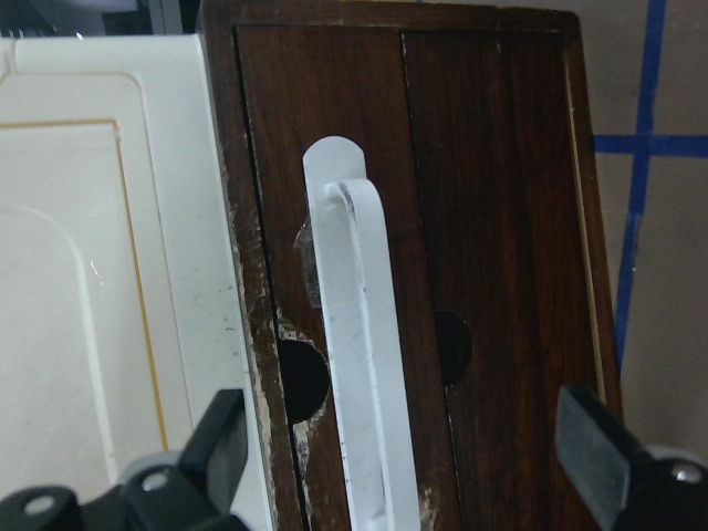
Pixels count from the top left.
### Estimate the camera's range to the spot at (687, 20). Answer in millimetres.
234 millimetres

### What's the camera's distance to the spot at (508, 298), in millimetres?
275 millimetres

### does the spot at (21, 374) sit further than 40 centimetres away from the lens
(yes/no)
no

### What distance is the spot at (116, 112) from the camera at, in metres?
0.216 metres

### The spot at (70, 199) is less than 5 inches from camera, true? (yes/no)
no

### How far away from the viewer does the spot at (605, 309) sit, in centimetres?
29.7 centimetres

